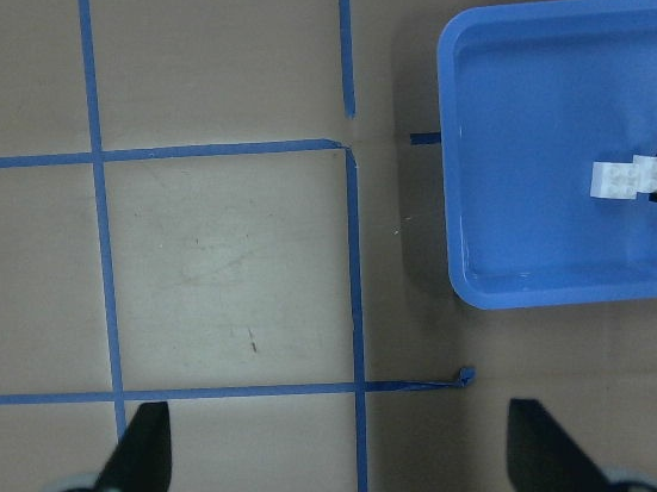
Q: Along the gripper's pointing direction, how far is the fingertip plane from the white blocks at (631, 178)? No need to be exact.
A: 34 centimetres.
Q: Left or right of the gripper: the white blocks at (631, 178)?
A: Right.
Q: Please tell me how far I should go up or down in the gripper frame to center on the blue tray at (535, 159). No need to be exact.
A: 6 centimetres up.
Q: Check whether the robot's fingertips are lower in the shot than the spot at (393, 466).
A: No.
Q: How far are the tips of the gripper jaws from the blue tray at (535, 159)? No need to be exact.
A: 42 centimetres.
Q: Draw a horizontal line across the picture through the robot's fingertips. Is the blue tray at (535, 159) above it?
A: Yes.
